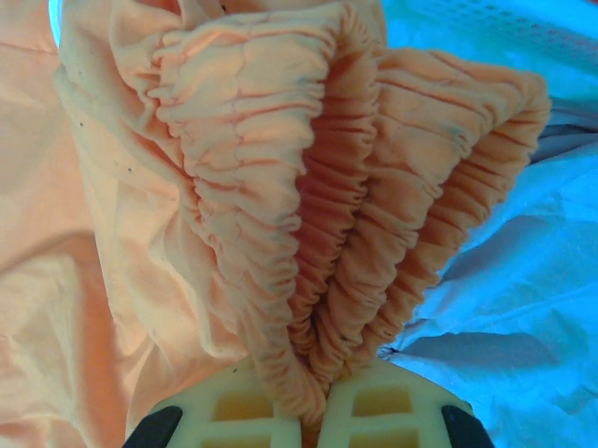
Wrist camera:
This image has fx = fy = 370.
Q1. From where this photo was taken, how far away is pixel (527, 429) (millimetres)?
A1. I'd say 268 mm.

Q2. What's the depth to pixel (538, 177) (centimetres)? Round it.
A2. Somewhere near 25 cm.

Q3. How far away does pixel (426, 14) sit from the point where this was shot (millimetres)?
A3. Maybe 258 mm.

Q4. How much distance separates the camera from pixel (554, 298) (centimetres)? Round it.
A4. Pixel (554, 298) sits about 27 cm away.

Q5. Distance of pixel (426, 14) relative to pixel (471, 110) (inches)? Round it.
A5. My estimate is 9 in.

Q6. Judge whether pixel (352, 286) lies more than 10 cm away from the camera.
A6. No

